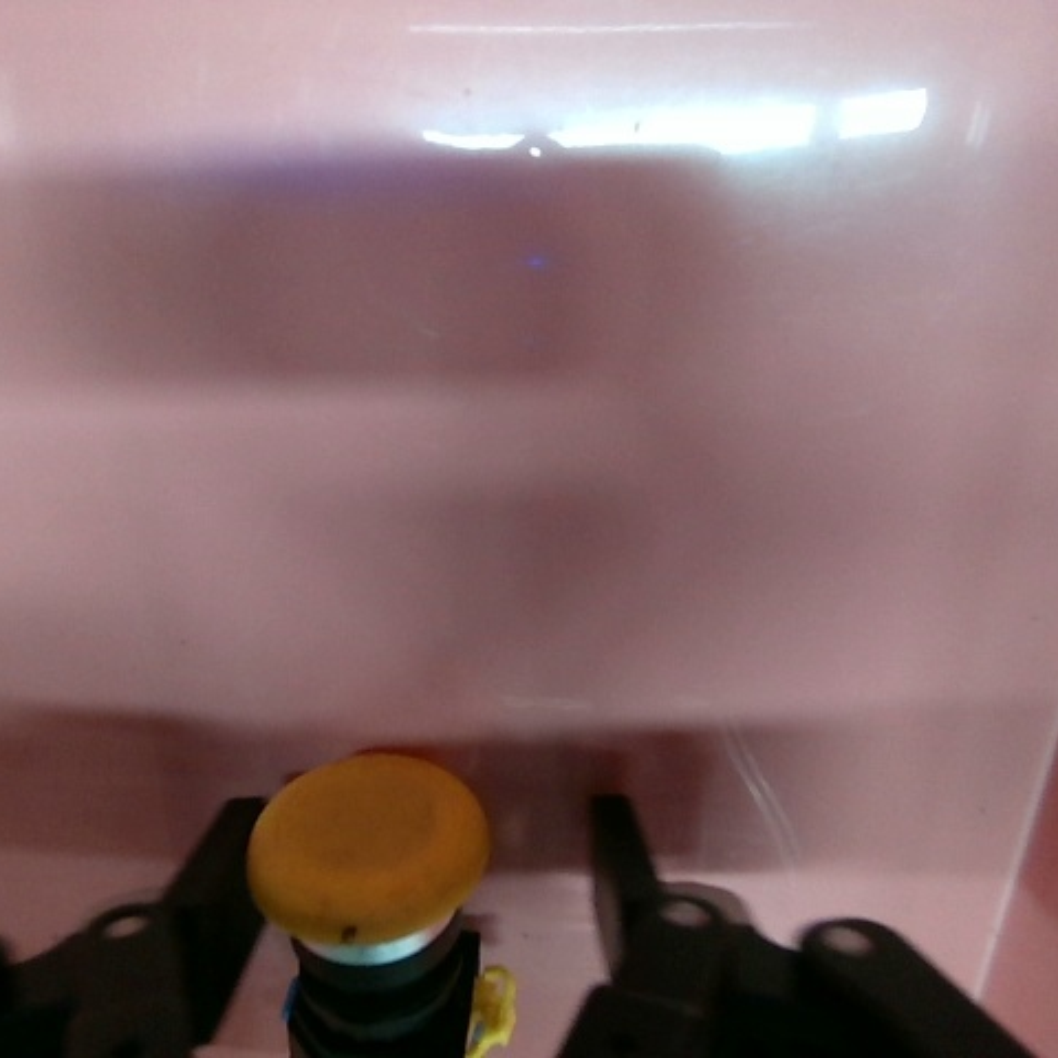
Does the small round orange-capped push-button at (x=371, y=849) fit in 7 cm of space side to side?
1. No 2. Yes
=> 2. Yes
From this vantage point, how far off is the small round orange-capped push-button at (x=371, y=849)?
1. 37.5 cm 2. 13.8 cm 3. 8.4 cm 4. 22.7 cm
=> 2. 13.8 cm
